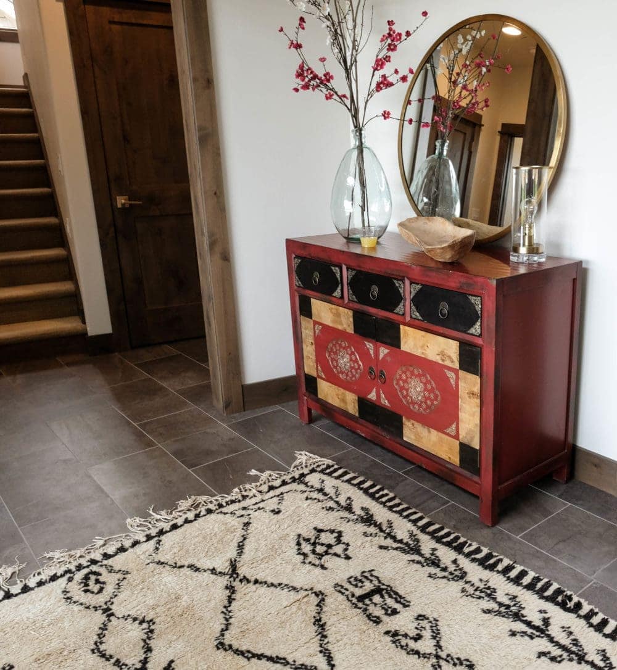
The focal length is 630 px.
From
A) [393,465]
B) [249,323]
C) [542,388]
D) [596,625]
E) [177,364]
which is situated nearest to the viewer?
[596,625]

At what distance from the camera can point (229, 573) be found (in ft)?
6.21

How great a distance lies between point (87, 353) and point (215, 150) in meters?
2.00

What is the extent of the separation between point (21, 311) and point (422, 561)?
141 inches

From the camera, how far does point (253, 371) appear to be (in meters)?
3.16

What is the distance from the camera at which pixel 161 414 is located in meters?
3.17

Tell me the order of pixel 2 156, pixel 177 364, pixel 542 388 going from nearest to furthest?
1. pixel 542 388
2. pixel 177 364
3. pixel 2 156

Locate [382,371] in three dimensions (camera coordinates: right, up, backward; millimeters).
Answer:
(279, -135, -2381)

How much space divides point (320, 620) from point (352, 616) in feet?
0.28

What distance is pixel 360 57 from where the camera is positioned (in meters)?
2.98

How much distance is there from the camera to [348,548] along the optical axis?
6.50 ft

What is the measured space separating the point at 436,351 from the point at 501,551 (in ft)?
2.14

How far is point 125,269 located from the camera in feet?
13.6

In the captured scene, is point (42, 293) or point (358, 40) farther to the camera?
point (42, 293)

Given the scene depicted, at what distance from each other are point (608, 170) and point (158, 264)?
2965 millimetres

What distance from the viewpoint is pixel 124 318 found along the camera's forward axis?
421 cm

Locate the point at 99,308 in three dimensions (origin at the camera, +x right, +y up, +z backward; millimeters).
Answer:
(-1376, 177, -4180)

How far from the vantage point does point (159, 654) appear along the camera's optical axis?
1.60 metres

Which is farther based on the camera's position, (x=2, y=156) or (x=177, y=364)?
(x=2, y=156)

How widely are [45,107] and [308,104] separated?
93.8 inches

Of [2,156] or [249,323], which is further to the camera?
[2,156]

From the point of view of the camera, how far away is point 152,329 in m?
4.31

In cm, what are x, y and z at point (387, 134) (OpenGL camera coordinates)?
(36, 93, -293)
